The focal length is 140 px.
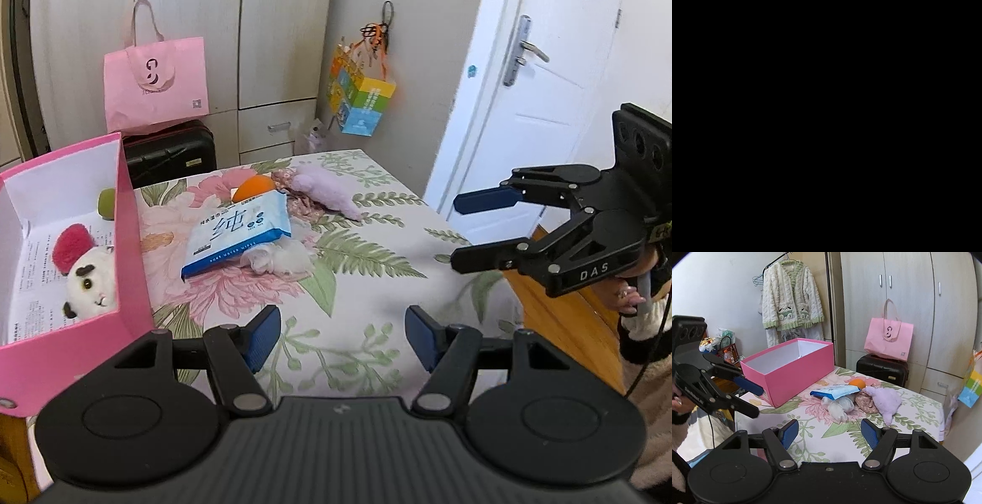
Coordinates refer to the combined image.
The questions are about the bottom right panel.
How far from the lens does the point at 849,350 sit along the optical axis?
1.22 meters

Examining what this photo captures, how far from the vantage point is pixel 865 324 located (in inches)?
39.96

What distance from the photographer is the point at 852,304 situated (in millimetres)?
977

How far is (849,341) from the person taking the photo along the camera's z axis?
46.19 inches

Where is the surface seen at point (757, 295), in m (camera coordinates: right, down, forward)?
(-0.824, -1.082, 1.254)

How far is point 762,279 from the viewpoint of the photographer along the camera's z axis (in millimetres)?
1028

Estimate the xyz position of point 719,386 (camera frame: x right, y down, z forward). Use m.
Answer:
(-0.998, -0.033, 1.032)

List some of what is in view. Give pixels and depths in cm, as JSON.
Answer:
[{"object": "floral cloth", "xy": [864, 400], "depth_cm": 35.3}, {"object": "pink box", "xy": [796, 376], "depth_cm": 41.0}, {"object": "robe", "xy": [792, 302], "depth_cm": 100.1}, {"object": "blue wipes pack", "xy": [836, 391], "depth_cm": 33.4}, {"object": "black suitcase", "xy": [882, 368], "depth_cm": 88.7}, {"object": "orange ball", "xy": [857, 383], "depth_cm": 37.9}]

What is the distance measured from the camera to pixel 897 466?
51 mm

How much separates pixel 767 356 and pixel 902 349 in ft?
2.55

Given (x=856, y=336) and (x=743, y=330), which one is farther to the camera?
(x=743, y=330)

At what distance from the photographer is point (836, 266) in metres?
0.99

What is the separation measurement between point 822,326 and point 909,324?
0.87m

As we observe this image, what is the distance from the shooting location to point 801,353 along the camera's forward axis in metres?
0.64

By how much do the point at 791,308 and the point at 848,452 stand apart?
1.14 m

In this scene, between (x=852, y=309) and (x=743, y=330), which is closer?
(x=852, y=309)

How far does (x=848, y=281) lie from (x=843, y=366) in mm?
802

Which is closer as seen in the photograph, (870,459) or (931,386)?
(870,459)
